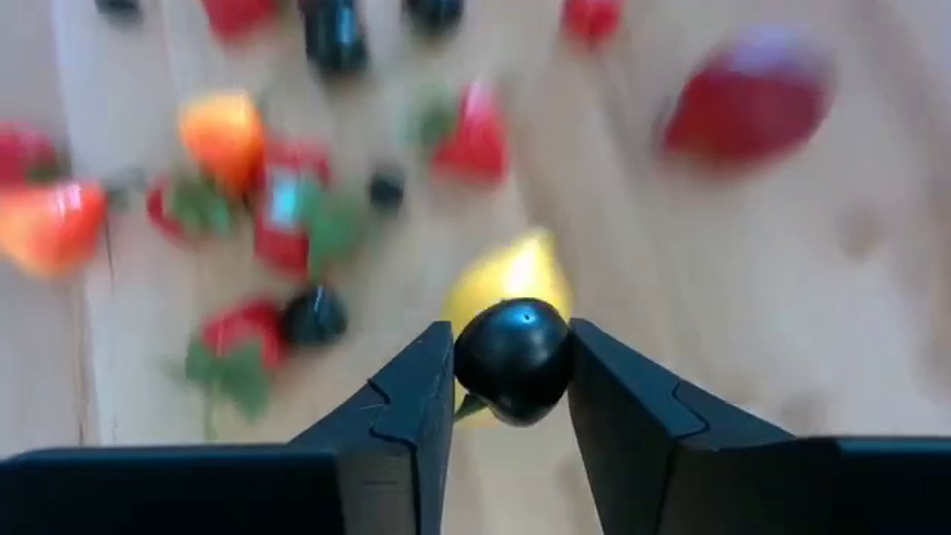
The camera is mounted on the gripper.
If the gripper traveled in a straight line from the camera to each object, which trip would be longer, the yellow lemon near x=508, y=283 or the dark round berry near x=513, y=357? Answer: The yellow lemon.
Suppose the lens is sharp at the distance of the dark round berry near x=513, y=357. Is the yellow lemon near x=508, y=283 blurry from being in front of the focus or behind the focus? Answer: Behind the focus.
